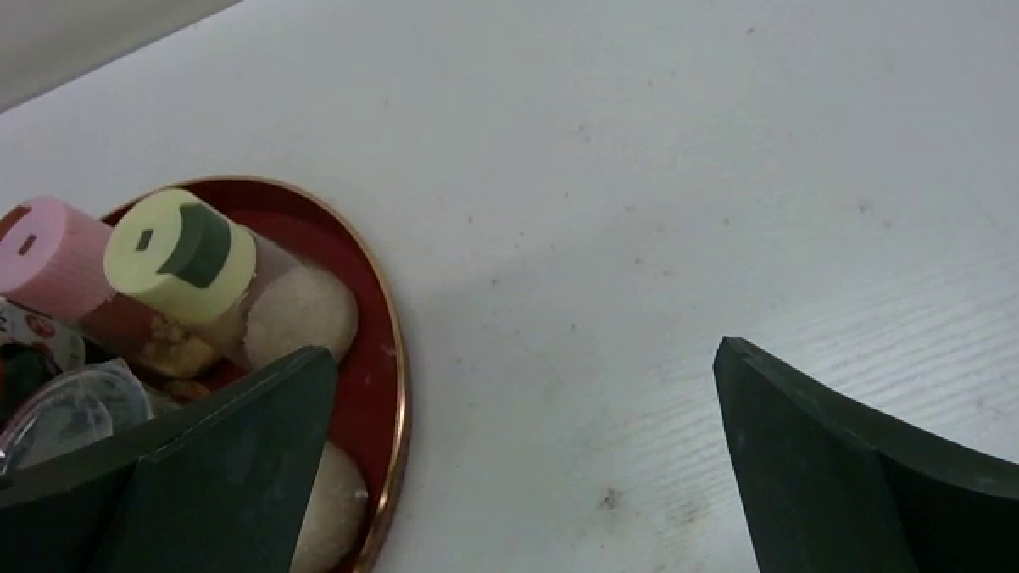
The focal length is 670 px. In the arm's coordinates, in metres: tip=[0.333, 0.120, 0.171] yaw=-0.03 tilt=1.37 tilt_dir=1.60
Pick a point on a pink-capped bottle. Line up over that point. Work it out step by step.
Pink-capped bottle: pixel (51, 243)
Where the gripper would land: (647, 480)
Gap right in the picture ≈ -0.220 m
Gap up in the picture ≈ 0.088 m
Picture right, in the arm's axes = (cos(yaw), sin(yaw)) = (cos(-0.03), sin(-0.03)) = (1.000, -0.030)
Picture up, in the arm's axes = (-sin(yaw), cos(yaw)) = (0.030, 1.000)
Move = gap right × picture right + gap up × picture up = -0.220 × (1.000, -0.030) + 0.088 × (0.030, 1.000) = (-0.217, 0.095) m
Goal = tip + move = (0.333, 0.120) + (-0.217, 0.095) = (0.116, 0.215) m
Length of the move = √((-0.217)² + 0.095²) = 0.237 m
Lined up to begin with (within 0.02 m)? 0.237 ≥ 0.02, so no
